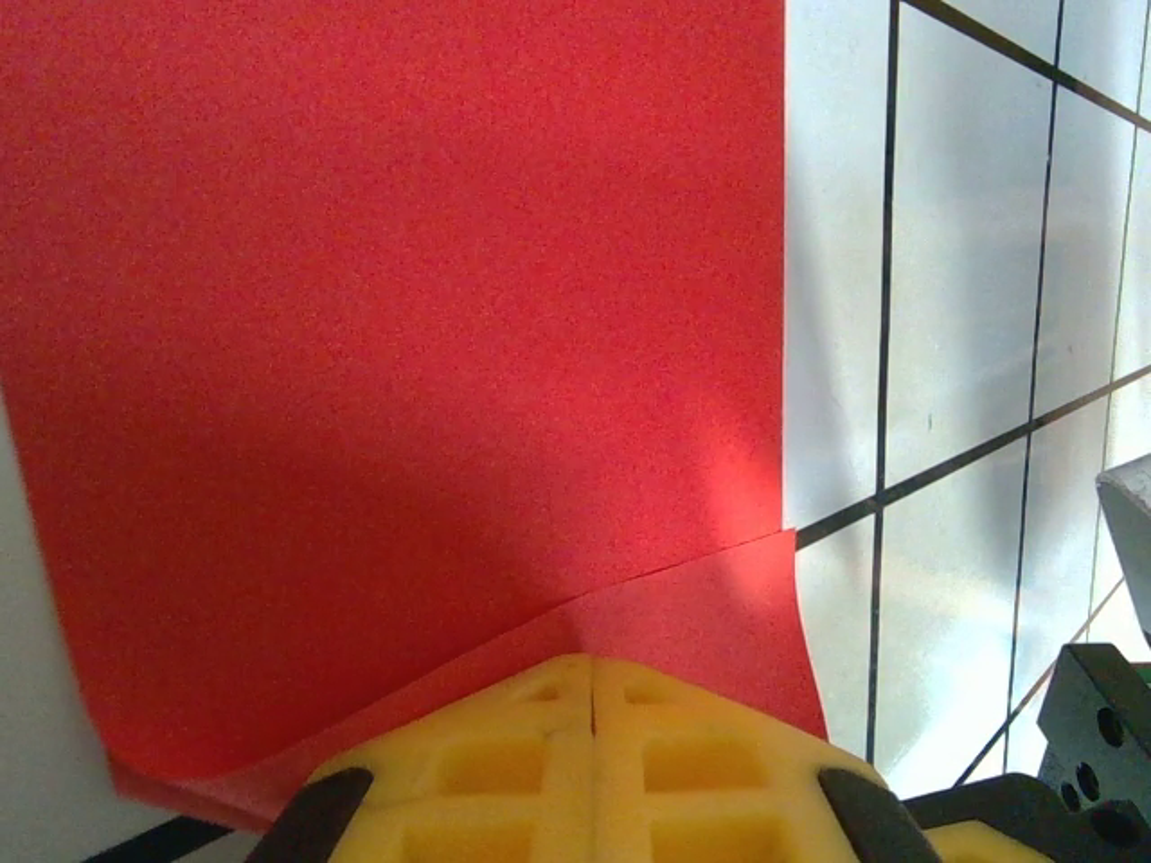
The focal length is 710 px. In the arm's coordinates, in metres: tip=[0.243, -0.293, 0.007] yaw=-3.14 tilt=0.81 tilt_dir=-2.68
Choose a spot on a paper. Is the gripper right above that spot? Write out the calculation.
Paper: at (396, 306)
Where the gripper would land: (575, 690)
Offset right in the picture: about -0.025 m
Offset up in the picture: about 0.050 m
Picture right, in the arm's axes = (cos(yaw), sin(yaw)) = (cos(-3.14), sin(-3.14)) = (-1.000, -0.002)
Picture up, in the arm's axes = (-sin(yaw), cos(yaw)) = (0.002, -1.000)
Move = offset right * picture right + offset up * picture up = -0.025 * (-1.000, -0.002) + 0.050 * (0.002, -1.000) = (0.025, -0.050) m
New position = tip + move = (0.243, -0.293) + (0.025, -0.050) = (0.268, -0.343) m
Distance to move = sqrt(0.025^2 + (-0.050)^2) = 0.056 m
Lined up (within 0.02 m)? 0.056 >= 0.02, so no
